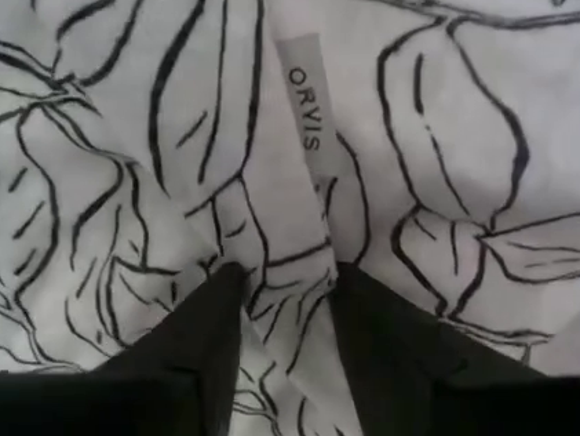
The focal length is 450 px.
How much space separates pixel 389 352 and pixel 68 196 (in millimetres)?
77

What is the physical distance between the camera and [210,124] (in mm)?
97

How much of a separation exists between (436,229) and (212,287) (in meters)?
0.054

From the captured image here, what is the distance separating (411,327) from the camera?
2.94 inches

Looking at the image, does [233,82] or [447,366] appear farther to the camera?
[233,82]

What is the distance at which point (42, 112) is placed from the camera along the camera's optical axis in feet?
0.309

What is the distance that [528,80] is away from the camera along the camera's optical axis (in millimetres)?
99

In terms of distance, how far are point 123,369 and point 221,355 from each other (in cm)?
1.8

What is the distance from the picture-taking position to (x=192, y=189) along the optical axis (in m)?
0.102

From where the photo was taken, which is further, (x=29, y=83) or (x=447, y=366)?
(x=29, y=83)

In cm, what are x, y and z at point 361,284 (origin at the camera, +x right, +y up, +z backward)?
(1.4, -1.4, -9.3)

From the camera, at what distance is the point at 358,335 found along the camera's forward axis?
0.281 feet

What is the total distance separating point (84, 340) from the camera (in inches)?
4.23

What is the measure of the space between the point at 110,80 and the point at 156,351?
0.061 m

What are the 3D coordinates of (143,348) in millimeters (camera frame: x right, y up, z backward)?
(-21, -19, -63)

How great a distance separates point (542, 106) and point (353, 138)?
0.132 feet

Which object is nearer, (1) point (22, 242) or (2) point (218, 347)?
(2) point (218, 347)

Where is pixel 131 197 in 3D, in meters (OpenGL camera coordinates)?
(-0.038, 0.005, -0.103)

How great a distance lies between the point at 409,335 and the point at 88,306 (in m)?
0.076

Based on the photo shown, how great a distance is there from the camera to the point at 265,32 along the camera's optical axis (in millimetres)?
92

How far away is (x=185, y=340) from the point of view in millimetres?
66
